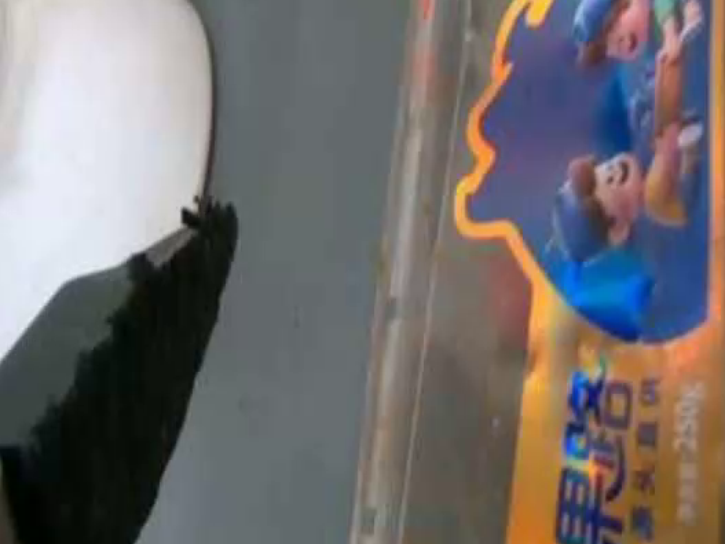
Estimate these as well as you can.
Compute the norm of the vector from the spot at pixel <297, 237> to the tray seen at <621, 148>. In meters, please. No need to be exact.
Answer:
about 0.14 meters
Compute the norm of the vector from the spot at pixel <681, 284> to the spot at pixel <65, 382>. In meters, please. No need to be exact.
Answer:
about 0.08 meters
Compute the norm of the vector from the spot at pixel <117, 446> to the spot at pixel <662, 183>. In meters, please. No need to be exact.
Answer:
about 0.08 meters
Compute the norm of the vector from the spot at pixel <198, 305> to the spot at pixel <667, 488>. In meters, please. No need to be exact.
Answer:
about 0.08 meters
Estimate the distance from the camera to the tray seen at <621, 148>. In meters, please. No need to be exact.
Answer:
about 0.11 meters
